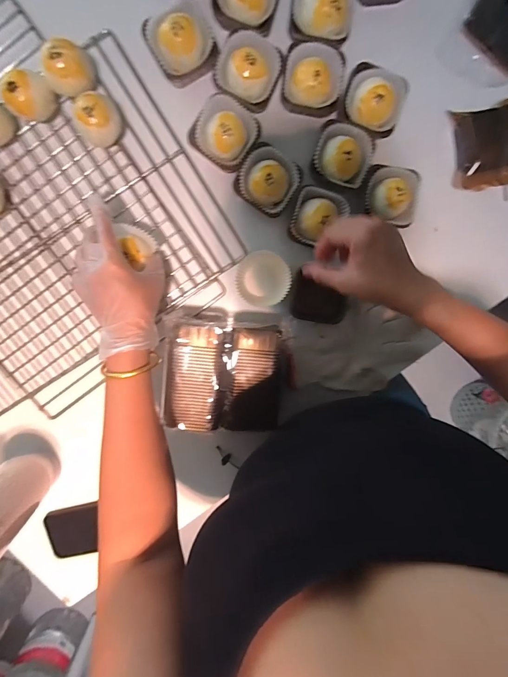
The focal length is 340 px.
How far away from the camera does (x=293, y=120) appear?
465 mm

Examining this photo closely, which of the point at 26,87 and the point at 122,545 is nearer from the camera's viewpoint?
the point at 122,545

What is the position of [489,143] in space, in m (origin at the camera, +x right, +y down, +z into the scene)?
(0.305, -0.252, 0.444)

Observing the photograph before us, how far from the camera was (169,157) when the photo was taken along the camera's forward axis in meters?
0.442

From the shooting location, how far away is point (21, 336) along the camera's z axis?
468mm

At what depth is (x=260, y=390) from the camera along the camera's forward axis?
446 mm

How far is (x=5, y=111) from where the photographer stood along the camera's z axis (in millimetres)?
401

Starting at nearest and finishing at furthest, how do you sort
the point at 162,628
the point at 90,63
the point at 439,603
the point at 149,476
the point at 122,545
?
the point at 439,603 → the point at 162,628 → the point at 122,545 → the point at 149,476 → the point at 90,63

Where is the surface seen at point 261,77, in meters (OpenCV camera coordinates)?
(0.009, -0.316, 0.415)

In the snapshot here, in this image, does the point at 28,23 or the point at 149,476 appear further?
the point at 28,23

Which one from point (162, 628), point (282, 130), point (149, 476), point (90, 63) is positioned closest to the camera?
point (162, 628)

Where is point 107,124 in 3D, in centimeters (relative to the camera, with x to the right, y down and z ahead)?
(-16.9, -24.6, 39.5)

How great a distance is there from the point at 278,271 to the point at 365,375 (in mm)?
200

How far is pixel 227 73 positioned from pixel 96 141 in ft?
0.576

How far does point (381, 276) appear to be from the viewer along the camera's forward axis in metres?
0.334

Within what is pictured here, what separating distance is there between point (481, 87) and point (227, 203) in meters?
0.379

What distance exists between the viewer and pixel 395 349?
20.44 inches

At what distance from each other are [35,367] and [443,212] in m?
0.617

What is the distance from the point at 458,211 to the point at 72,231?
53.4 cm

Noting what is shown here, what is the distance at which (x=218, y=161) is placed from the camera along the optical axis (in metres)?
0.429

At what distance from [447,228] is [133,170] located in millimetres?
446

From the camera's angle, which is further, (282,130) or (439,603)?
(282,130)

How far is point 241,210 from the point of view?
47.3 cm
